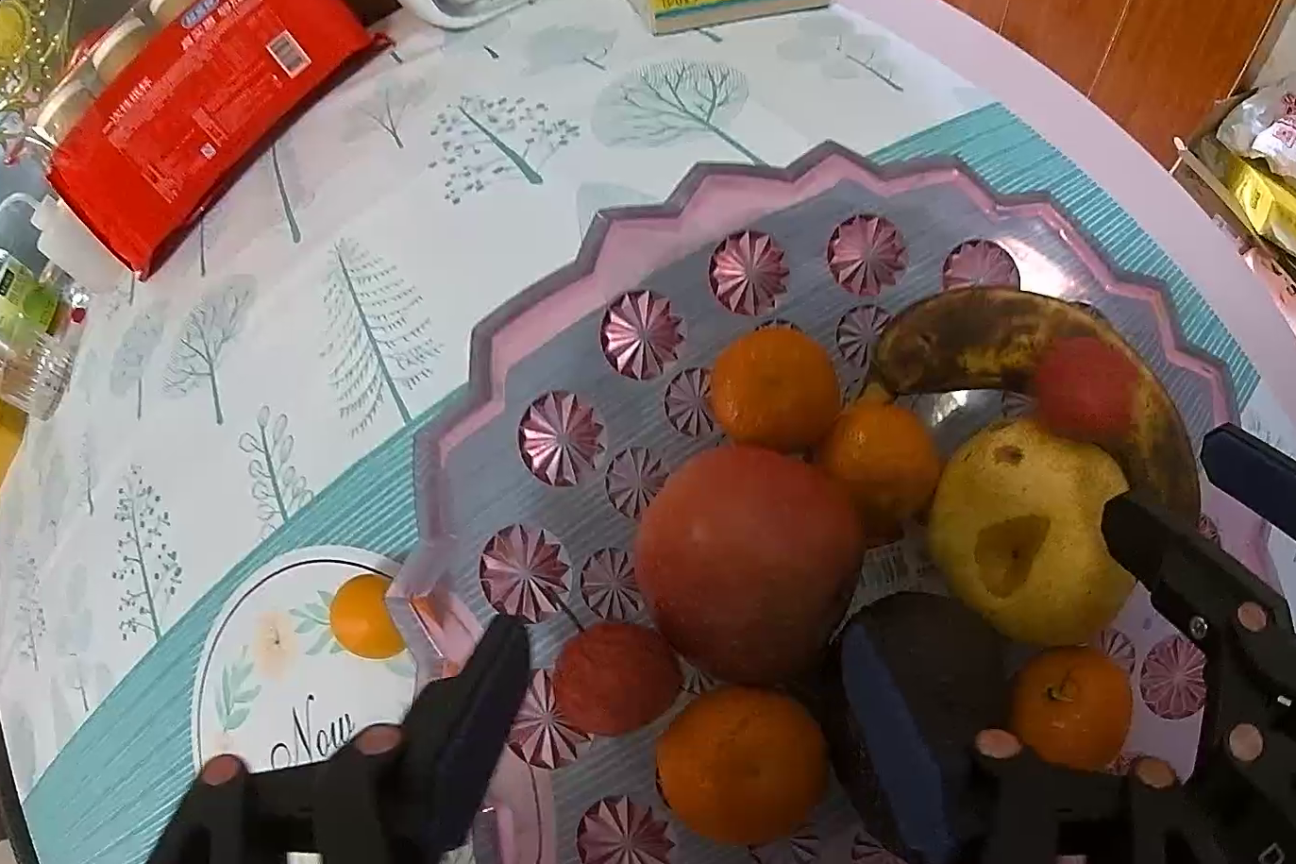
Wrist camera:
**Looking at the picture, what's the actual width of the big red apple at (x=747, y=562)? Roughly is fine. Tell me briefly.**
Width-wise, the big red apple at (x=747, y=562) comes in at 6cm.

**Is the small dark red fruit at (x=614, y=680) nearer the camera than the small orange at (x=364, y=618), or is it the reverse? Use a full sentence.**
Measured from the camera, the closer of the small dark red fruit at (x=614, y=680) and the small orange at (x=364, y=618) is the small dark red fruit.

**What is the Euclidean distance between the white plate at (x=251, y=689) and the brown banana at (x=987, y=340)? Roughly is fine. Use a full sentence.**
A straight line from the white plate at (x=251, y=689) to the brown banana at (x=987, y=340) would be 33cm long.

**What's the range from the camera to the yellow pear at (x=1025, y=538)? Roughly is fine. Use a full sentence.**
The estimated depth of the yellow pear at (x=1025, y=538) from the camera is 14cm.

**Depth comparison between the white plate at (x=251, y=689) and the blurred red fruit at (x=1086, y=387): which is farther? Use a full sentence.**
Of the pair the white plate at (x=251, y=689) and the blurred red fruit at (x=1086, y=387), the one farther out is the white plate.

